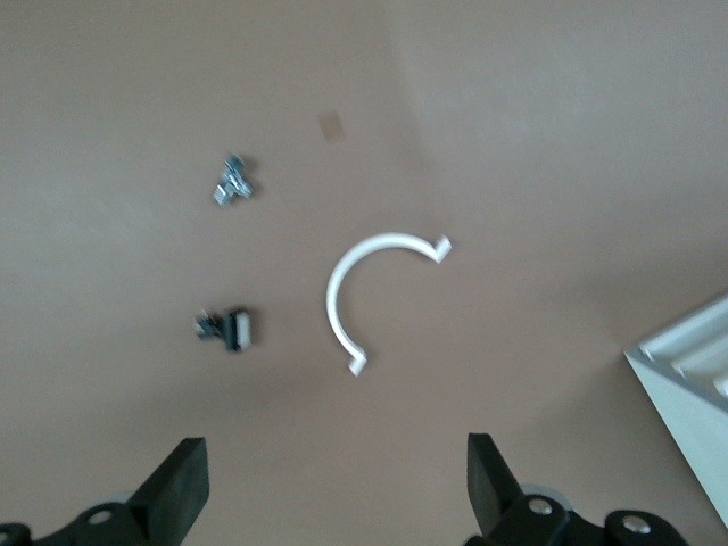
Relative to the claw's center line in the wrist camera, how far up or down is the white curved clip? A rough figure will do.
up: 3 inches

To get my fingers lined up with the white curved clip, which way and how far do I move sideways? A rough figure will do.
right: 1 inch

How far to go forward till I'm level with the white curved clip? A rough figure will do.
15 inches

